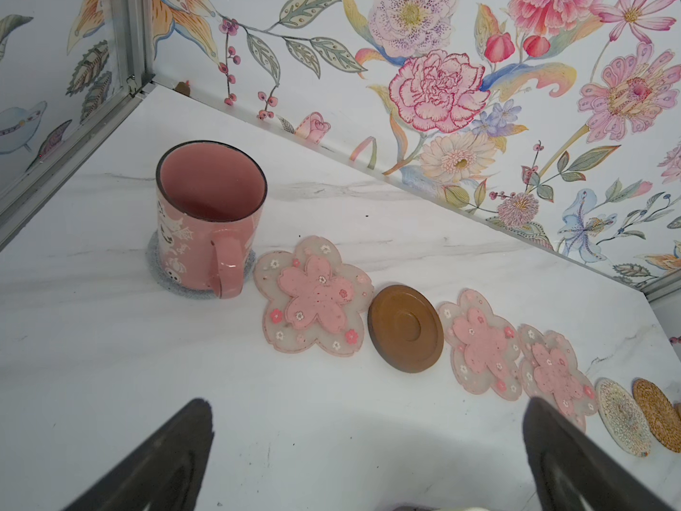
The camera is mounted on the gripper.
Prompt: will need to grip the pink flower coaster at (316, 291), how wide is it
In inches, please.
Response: About 5.6 in across.

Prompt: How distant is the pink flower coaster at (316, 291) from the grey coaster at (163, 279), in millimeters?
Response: Looks like 164 mm.

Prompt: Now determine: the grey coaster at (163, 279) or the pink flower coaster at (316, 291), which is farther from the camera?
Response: The pink flower coaster is more distant.

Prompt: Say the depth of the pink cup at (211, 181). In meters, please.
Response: About 0.317 m.

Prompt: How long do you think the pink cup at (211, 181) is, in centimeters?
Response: Roughly 13.6 cm.

